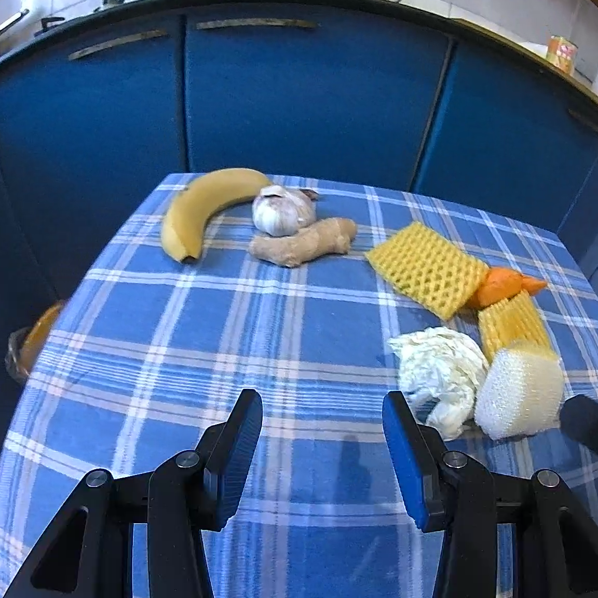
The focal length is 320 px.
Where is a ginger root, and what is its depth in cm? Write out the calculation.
Location: (330, 235)
Edge pixels: (300, 229), (308, 261)
Apparent span = √((308 - 300)² + (261 - 229)²) = 33 px
Real span ≈ 2.7 cm
Distance from the camera = focal length · real span / apparent span = 320 · 2.7 / 33 = 26.2 cm
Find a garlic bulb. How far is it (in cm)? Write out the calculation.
Location: (281, 209)
Edge pixels: (252, 209), (315, 212)
Apparent span = √((315 - 252)² + (212 - 209)²) = 63 px
Real span ≈ 5.4 cm
Distance from the camera = focal length · real span / apparent span = 320 · 5.4 / 63 = 27.4 cm
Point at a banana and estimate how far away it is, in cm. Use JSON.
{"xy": [223, 188], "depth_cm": 27.5}
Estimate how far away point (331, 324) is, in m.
0.217
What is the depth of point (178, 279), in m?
0.227
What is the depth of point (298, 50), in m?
0.319
